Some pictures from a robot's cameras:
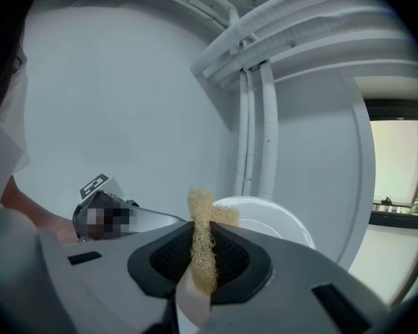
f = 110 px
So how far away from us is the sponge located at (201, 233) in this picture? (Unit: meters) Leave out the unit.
0.097

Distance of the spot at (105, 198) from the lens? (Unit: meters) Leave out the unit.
0.107

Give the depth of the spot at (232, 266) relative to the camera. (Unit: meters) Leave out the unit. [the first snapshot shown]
0.064

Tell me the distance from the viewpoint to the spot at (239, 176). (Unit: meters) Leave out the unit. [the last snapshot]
0.716

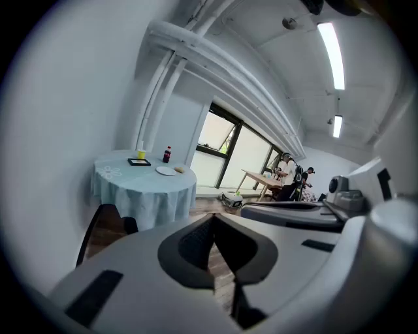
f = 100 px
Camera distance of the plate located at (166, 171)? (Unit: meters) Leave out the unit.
0.703

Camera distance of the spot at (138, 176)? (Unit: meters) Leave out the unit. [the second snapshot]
0.496

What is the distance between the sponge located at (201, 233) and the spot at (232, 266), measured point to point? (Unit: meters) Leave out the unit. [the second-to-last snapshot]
0.043

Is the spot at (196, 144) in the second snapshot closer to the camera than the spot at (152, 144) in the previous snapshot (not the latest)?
no

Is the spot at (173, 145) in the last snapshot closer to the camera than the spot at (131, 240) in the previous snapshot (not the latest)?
no

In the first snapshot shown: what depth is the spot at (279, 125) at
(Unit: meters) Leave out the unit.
0.727

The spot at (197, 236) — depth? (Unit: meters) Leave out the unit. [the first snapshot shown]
0.096

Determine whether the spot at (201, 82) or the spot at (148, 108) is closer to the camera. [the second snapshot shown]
spot at (148, 108)

